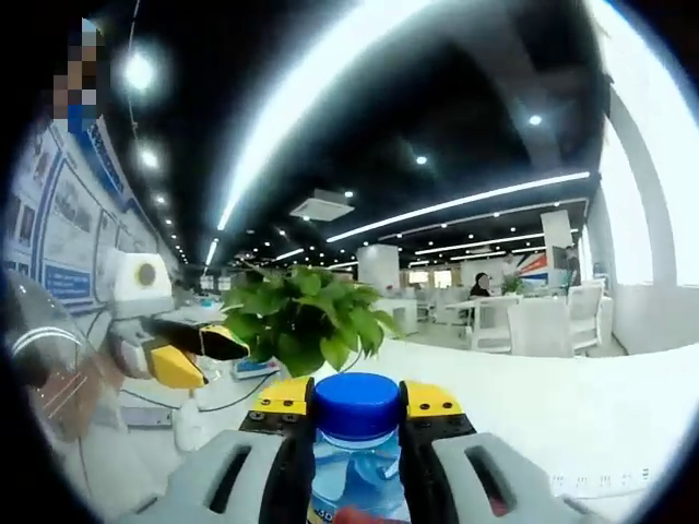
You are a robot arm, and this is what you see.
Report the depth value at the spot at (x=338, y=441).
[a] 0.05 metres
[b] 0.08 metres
[b]
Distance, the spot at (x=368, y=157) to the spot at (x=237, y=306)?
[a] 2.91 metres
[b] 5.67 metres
[a]
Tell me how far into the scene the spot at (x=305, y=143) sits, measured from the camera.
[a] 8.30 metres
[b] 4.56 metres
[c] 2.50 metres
[c]
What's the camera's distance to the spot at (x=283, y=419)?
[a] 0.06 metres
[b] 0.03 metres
[a]
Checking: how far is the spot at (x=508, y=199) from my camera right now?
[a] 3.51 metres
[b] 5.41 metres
[a]
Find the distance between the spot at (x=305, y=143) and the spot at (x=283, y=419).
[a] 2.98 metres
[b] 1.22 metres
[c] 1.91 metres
[a]
